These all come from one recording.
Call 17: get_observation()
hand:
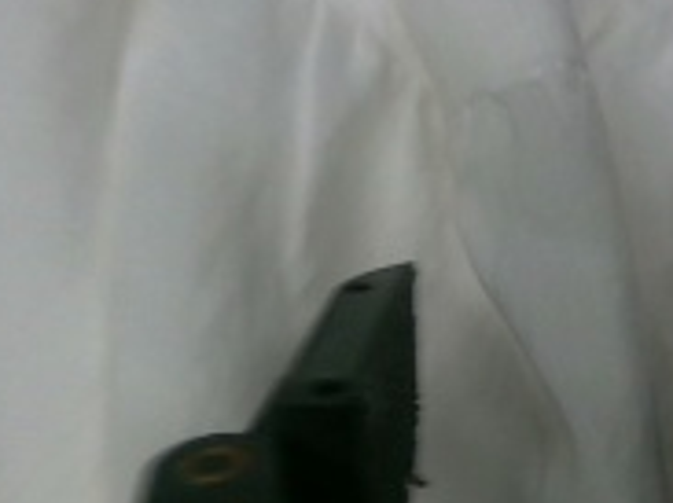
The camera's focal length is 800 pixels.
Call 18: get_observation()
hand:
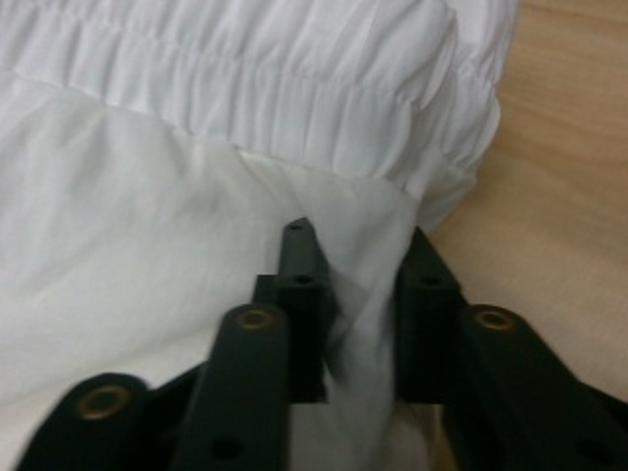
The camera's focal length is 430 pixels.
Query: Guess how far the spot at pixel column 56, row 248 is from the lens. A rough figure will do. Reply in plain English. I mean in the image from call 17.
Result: It's about 14 cm away.
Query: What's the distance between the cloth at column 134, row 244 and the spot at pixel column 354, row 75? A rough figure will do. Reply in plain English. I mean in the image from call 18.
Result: They're about 7 cm apart.
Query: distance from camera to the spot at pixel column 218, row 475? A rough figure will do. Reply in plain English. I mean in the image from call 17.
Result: It's 7 cm away.
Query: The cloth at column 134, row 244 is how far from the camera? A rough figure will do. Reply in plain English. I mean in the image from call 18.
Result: About 10 cm.
